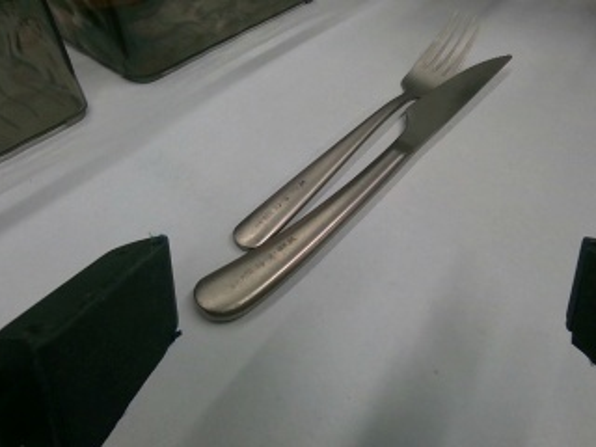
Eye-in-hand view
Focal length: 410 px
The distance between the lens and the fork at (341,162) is eighteen centimetres.
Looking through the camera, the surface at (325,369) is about thirteen centimetres away.
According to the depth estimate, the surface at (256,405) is twelve centimetres from the camera.
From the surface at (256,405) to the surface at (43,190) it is twelve centimetres.
